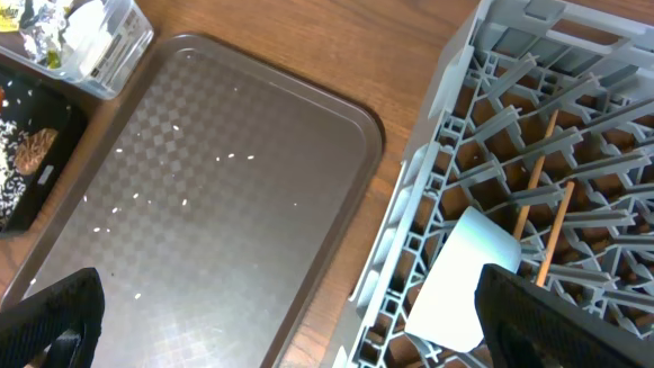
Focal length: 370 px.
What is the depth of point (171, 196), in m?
0.417
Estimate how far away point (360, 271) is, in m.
0.385
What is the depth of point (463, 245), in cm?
25.9
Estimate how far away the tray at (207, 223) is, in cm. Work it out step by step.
True span ≈ 28.3 cm
Opposite edges: (100, 167), (315, 284)
Span in the image = √((315 - 100)² + (284 - 167)²) = 245 px
Depth = focal length · true span / span in the image = 370 · 28.3 / 245 = 42.7 cm
